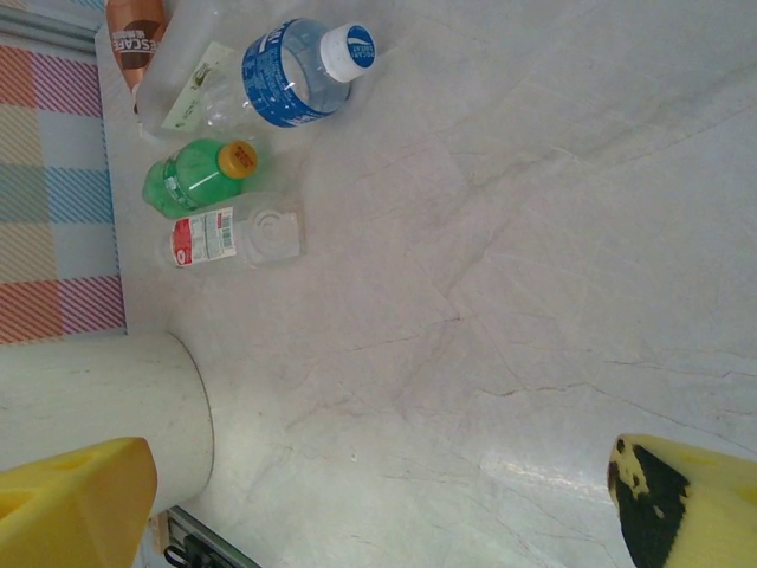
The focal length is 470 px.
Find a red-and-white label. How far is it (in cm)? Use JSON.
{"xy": [201, 237], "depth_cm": 39.4}
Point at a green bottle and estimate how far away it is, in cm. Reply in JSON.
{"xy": [206, 174], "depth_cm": 40.3}
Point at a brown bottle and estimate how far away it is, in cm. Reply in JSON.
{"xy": [137, 23], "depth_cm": 48.9}
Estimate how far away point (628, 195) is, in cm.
21.8
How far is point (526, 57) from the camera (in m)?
0.246
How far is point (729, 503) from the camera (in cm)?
6.4
